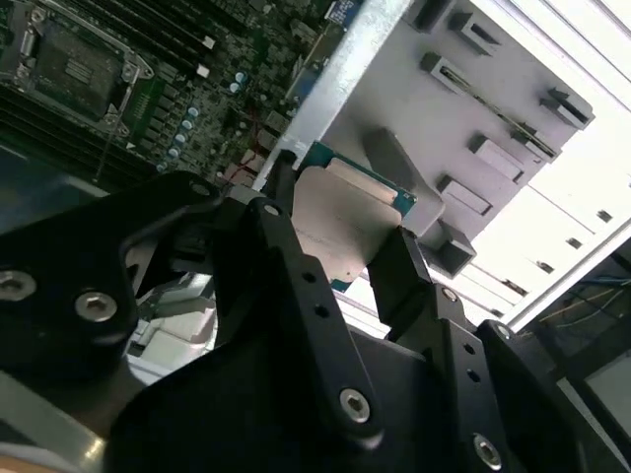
<question>Work out how far pixel x=163, y=160 is from the camera's viewpoint.
[A] 35.0 cm
[B] 24.0 cm</question>
<answer>A</answer>
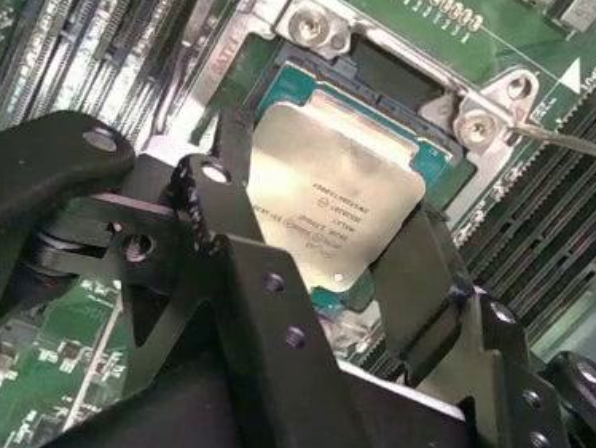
<question>Work out how far pixel x=467, y=239 is from the camera's viewpoint.
[A] 17.2 cm
[B] 10.3 cm</question>
<answer>A</answer>
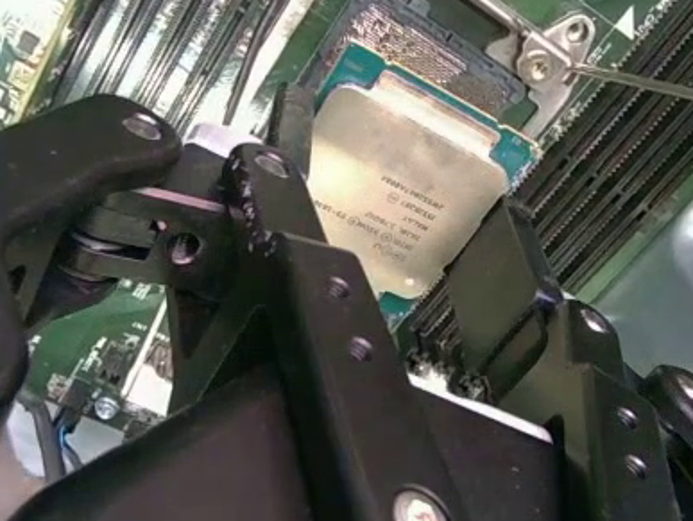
<question>Work out how far pixel x=278, y=346 is from the camera's viewpoint.
[A] 13.9 cm
[B] 8.2 cm</question>
<answer>B</answer>
